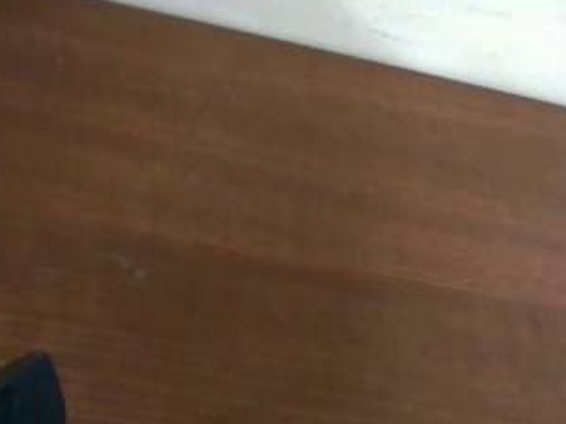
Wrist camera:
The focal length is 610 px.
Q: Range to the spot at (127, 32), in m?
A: It's 0.398 metres away.
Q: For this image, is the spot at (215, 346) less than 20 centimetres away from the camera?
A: Nope
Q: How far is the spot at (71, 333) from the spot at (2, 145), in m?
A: roughly 0.116 metres
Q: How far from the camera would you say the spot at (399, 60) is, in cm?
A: 41.0 centimetres or so.
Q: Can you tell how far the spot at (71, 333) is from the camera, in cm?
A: It's about 33.2 centimetres away.
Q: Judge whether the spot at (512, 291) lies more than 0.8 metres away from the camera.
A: Nope
